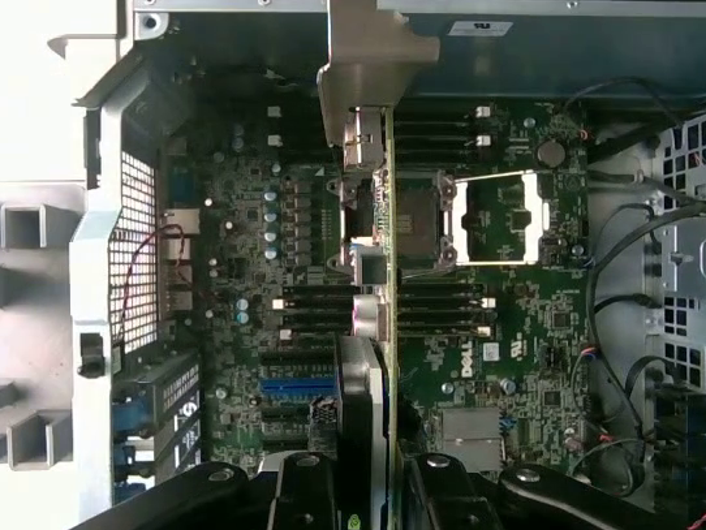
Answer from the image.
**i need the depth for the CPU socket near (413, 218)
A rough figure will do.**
approximately 38 cm

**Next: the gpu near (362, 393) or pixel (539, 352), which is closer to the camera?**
the gpu near (362, 393)

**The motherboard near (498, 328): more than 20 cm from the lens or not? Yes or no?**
yes

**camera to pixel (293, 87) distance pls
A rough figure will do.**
approximately 35 cm

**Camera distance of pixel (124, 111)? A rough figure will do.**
approximately 23 cm

